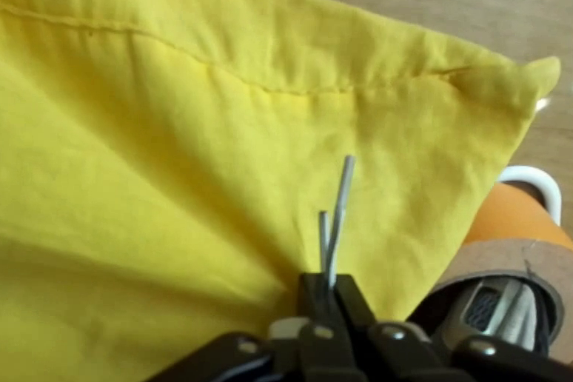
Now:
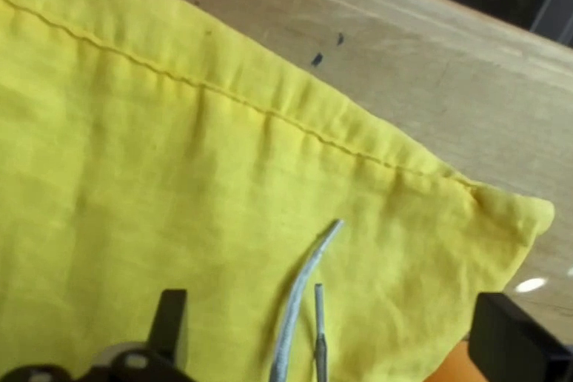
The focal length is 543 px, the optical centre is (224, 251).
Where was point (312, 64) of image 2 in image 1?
out of view
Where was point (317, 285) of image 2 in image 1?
moved
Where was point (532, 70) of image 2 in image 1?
out of view
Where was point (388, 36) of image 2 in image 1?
out of view
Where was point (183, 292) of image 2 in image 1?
on the gripper
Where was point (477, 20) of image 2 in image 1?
out of view
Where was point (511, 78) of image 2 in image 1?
out of view
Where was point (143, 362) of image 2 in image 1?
on the gripper
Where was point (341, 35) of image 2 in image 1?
out of view
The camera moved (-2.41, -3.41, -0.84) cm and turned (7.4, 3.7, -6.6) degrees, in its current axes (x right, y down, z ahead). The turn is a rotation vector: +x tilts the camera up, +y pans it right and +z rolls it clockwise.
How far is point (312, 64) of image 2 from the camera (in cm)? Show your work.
In image 1: out of view, so can't triangulate
Depth ~ 21.8 cm
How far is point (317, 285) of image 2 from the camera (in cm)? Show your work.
In image 1: it moved, so can't triangulate
Depth ~ 21.2 cm
